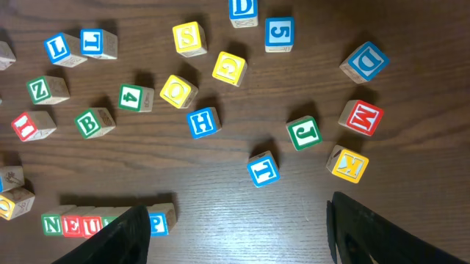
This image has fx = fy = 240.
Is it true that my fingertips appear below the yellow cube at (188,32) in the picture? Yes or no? Yes.
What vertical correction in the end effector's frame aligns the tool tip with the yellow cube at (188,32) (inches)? It's 2.4 inches up in the gripper's frame.
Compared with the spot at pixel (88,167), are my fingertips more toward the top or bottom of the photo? The fingertips are closer to the bottom edge than the spot at pixel (88,167).
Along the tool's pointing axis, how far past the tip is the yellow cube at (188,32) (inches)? 8.6 inches ahead.
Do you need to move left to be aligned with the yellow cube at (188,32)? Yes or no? Yes
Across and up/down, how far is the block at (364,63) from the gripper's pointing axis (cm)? Go 13.5 centimetres to the right and 3.3 centimetres up.
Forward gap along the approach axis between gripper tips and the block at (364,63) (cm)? 18.1 centimetres forward.
